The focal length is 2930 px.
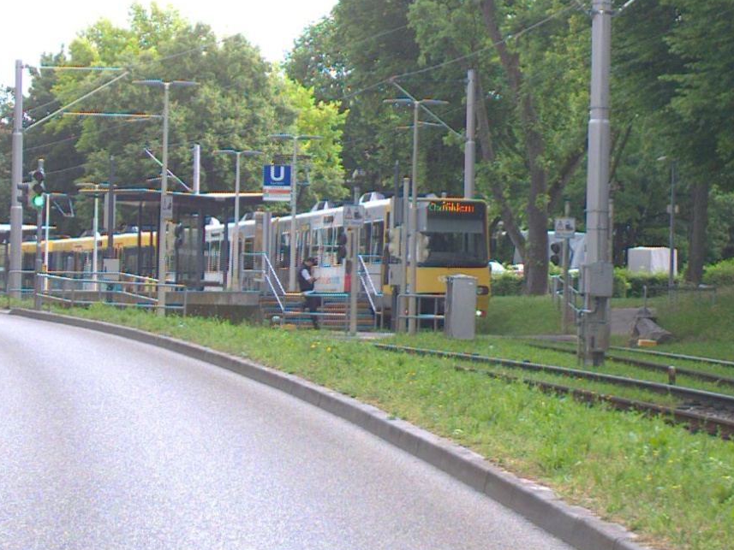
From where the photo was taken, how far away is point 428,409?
2329 centimetres

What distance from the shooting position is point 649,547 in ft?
43.3

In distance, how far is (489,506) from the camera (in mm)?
16411

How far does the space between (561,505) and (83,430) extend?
8390 millimetres

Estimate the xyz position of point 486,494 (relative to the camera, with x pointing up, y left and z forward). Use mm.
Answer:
(-1279, -703, 17212)

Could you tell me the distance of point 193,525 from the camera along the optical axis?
15352mm

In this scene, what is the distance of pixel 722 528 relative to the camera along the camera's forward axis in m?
13.5

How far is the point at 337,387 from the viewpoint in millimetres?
26785

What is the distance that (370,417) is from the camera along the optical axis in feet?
79.7

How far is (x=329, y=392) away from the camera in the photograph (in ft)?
89.7

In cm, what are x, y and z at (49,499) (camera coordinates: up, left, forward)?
(-129, 183, 1683)

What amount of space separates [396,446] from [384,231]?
41.8 meters

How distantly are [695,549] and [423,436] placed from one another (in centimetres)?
852

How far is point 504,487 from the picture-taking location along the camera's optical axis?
17.6 m

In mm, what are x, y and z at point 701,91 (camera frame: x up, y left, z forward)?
(4065, -7477, 65970)

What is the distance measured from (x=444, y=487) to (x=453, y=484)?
0.18 m

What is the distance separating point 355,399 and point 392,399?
2.15ft

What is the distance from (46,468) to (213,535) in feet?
14.9
